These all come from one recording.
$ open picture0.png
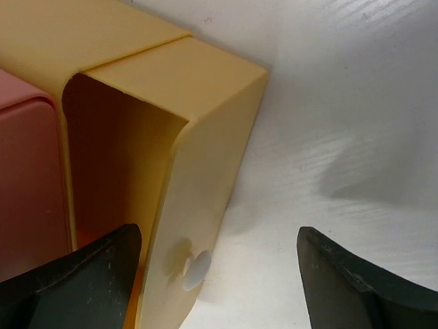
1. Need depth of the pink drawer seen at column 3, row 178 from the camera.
Roughly 85 mm from the viewpoint.
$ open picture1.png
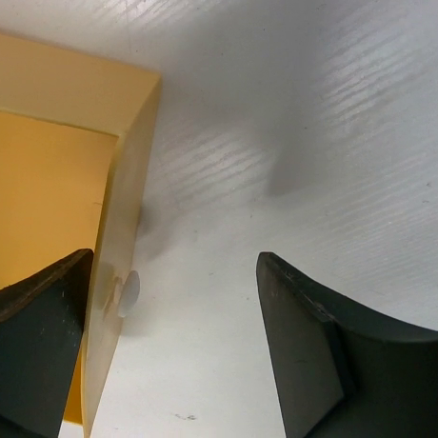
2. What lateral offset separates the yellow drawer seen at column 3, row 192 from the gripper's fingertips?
I'd say 87 mm to the left.
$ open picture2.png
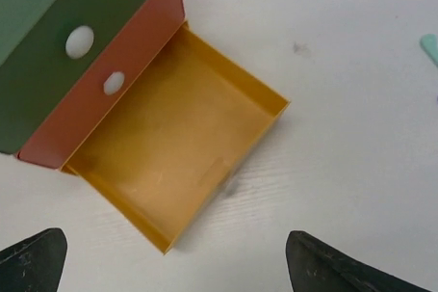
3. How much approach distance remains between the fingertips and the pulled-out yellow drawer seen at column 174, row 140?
224 mm forward.
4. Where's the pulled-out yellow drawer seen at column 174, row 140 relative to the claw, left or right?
Left, that's it.
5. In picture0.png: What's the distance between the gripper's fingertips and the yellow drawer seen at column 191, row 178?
roughly 44 mm
